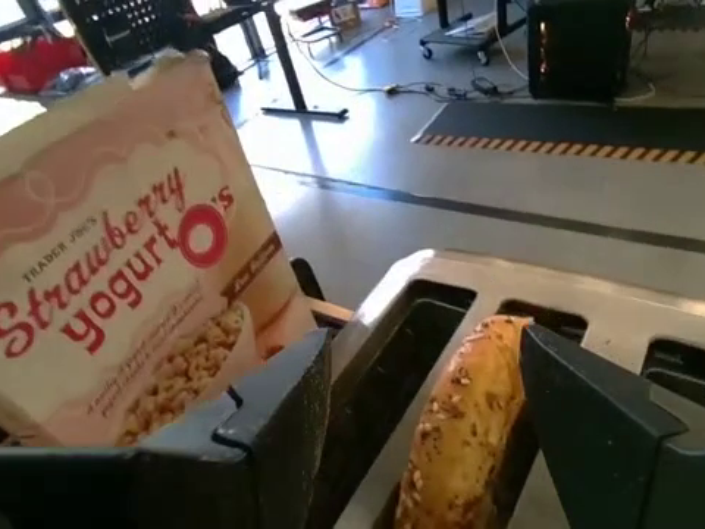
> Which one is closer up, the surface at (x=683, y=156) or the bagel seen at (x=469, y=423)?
bagel seen at (x=469, y=423)
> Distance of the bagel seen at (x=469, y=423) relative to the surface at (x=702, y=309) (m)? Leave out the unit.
0.11
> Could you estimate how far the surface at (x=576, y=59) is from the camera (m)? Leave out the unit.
2.51
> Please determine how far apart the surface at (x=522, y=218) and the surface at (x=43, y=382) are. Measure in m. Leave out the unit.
1.95
